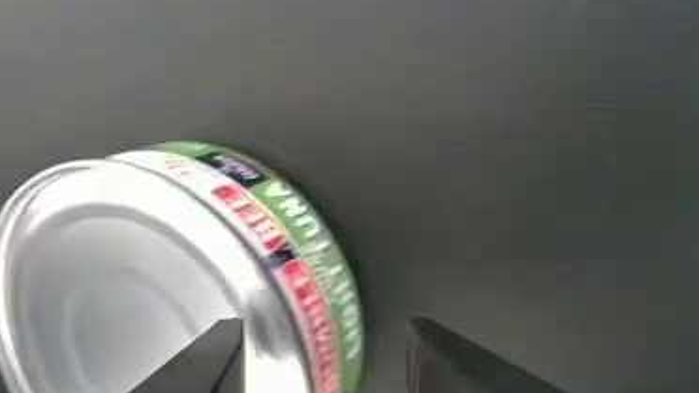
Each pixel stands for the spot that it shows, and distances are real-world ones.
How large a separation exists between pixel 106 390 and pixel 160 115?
0.210ft

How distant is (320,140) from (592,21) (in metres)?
0.05

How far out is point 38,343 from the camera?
129mm

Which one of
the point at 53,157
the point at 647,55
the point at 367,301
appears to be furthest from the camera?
the point at 53,157

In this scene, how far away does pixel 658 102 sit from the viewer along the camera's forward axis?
0.10m

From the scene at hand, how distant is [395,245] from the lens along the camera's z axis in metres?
0.13

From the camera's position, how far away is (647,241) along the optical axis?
110 mm

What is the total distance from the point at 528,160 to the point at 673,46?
2.7 centimetres

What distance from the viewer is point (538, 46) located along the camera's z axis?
0.11m

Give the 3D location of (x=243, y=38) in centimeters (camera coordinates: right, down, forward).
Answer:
(-2.2, -3.3, 12.7)

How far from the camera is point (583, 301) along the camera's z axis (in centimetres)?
11.6

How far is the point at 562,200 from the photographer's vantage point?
0.11 meters

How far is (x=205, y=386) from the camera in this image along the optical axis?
0.07 m

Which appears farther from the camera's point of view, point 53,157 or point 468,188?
point 53,157

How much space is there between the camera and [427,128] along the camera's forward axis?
118 mm

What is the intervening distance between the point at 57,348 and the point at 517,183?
10.3 centimetres

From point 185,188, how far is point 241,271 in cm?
1.8

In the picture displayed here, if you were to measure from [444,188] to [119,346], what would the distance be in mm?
74

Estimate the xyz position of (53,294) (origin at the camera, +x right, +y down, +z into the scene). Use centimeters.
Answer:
(-6.4, 2.1, 12.4)

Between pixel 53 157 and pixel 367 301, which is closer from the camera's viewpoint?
pixel 367 301

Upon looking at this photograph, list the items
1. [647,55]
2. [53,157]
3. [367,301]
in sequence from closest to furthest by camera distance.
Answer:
[647,55] → [367,301] → [53,157]

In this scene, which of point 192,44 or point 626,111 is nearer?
point 626,111

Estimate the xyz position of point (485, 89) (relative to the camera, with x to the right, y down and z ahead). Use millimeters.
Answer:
(23, -19, 113)
